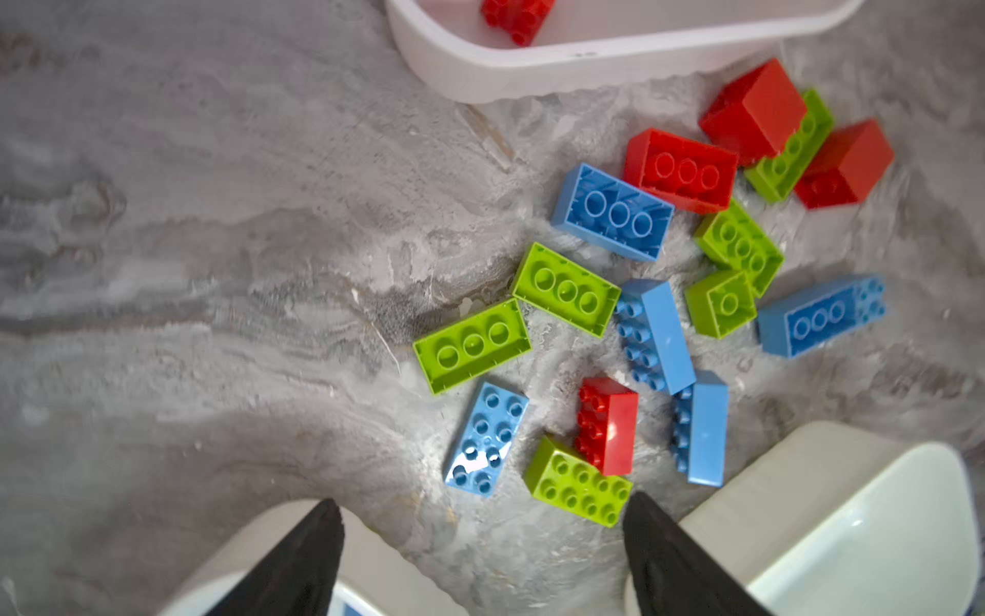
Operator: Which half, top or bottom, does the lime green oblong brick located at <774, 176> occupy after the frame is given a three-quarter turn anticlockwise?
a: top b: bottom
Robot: b
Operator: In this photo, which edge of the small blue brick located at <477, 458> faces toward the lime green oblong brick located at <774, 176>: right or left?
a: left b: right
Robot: b
